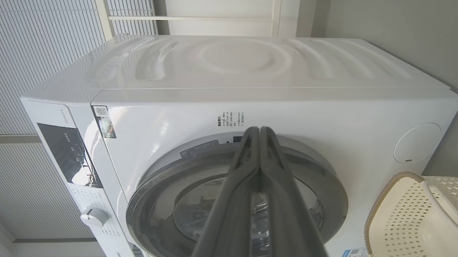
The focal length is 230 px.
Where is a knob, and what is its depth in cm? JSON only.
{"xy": [93, 217], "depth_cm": 54.4}
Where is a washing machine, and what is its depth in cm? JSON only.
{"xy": [143, 114], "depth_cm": 40.5}
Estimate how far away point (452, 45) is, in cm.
49.4
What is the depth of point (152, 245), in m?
0.518
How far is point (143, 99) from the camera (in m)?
0.421
